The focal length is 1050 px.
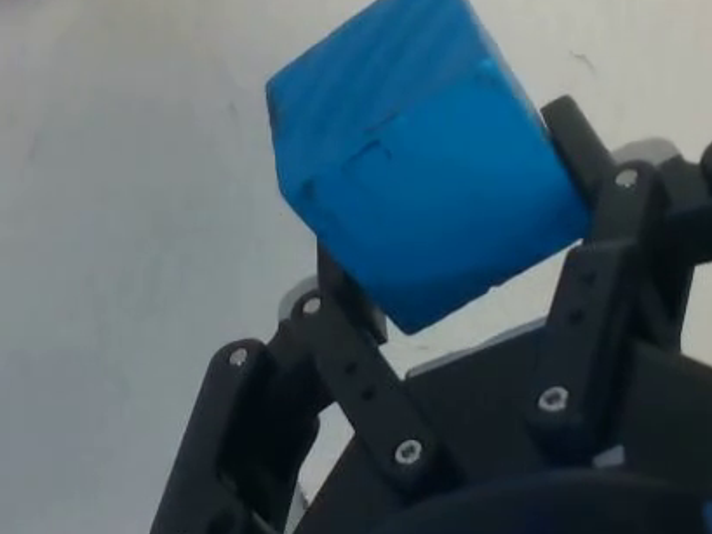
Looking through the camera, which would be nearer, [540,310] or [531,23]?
[531,23]

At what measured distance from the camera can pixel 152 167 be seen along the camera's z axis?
1.486ft

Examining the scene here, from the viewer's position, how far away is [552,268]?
1.680 ft

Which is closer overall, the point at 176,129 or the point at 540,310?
the point at 176,129

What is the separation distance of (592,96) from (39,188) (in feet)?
0.785

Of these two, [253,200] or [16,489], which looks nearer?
[253,200]

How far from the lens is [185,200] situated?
46.4 centimetres

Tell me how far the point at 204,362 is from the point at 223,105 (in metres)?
0.138

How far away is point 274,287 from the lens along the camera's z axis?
19.55 inches

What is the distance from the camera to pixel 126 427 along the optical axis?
0.534m

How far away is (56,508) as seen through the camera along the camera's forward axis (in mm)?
561

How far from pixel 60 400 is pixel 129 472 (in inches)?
2.37

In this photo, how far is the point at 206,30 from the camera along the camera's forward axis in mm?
423

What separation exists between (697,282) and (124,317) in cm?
28.0

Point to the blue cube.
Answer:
(422, 148)

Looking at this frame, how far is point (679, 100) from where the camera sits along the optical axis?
470 millimetres

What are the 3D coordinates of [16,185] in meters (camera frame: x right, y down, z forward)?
(-0.143, -0.034, 0.449)

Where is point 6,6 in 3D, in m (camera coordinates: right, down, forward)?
(-0.132, -0.098, 0.408)
